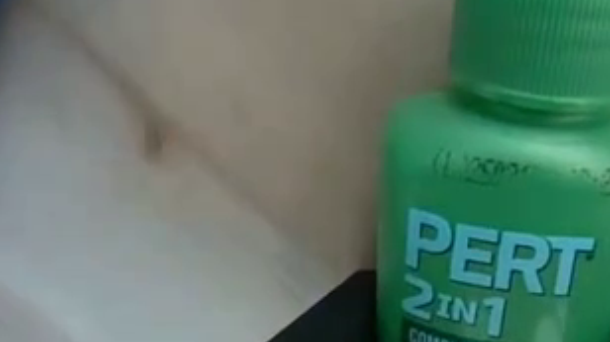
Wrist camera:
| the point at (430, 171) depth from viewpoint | 8cm |
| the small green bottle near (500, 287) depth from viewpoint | 8cm |
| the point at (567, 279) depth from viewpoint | 8cm |
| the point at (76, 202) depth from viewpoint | 12cm |
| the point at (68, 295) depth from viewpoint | 13cm |
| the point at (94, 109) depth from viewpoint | 11cm |
